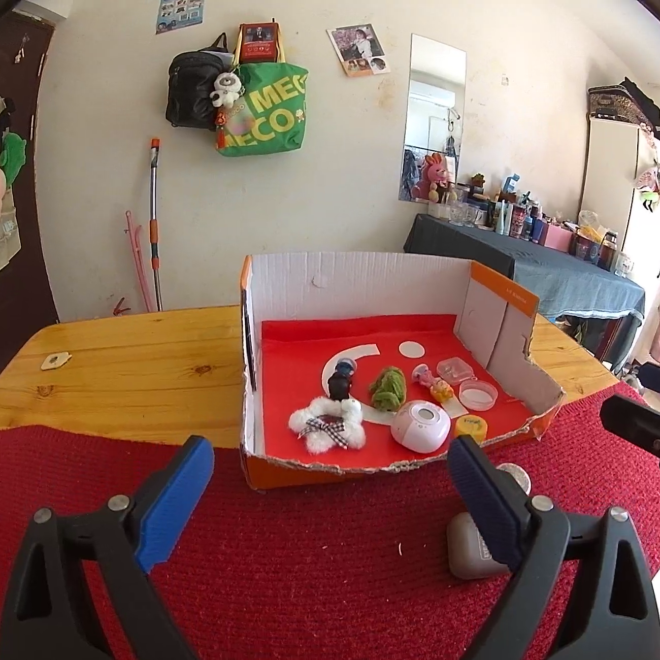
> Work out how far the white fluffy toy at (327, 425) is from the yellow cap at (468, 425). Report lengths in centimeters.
12.0 cm.
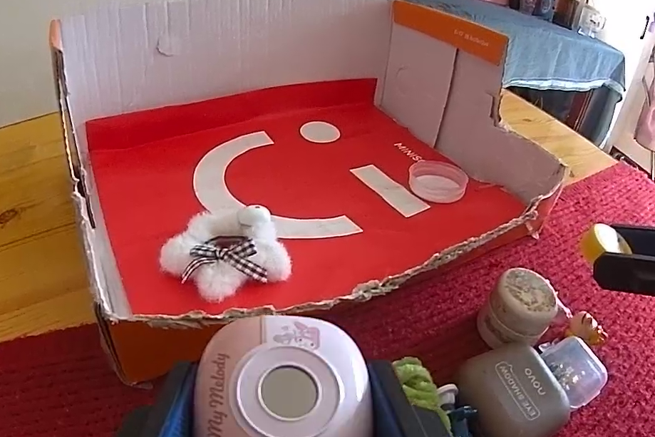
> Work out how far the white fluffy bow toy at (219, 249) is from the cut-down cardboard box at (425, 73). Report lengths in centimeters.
24.4 cm.
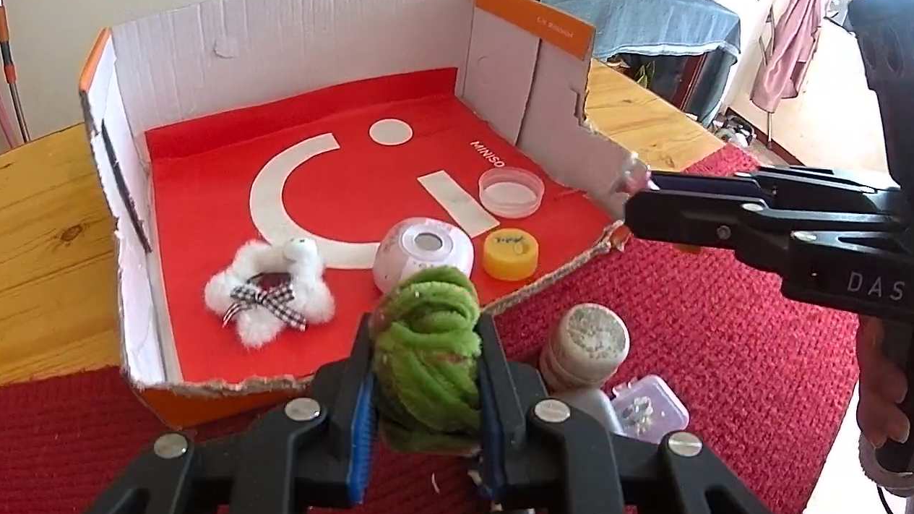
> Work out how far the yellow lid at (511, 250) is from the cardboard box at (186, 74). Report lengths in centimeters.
23.4 cm.
